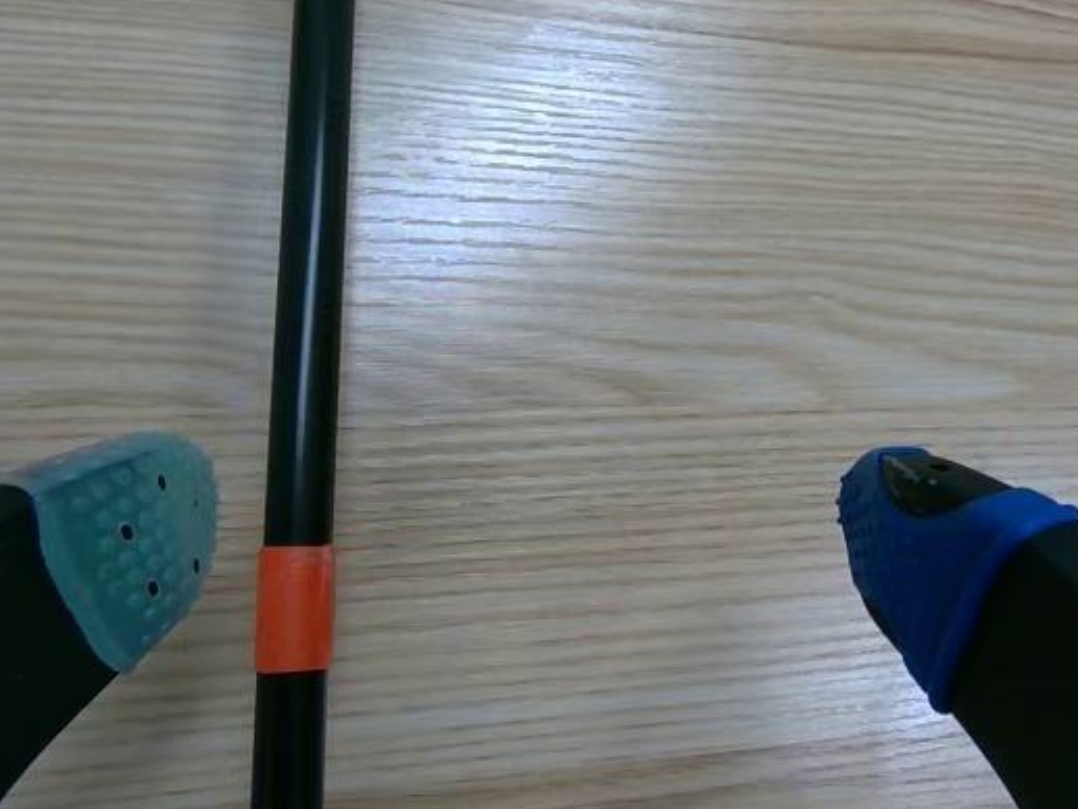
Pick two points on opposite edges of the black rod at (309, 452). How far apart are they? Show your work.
True size ≈ 1.1 cm
Endpoints: (270, 451), (335, 453)
Apparent size = √((335 - 270)² + (453 - 451)²) = 65 px
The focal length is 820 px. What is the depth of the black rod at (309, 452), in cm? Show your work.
Depth = focal length × true size / apparent size = 820 × 1.1 / 65 = 13.9 cm
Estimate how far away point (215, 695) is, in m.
0.159
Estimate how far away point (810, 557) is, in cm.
19.4
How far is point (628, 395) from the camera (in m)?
0.186
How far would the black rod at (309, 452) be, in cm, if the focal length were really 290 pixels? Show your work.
Depth = focal length × true size / apparent size = 290 × 1.1 / 65 = 4.9 cm
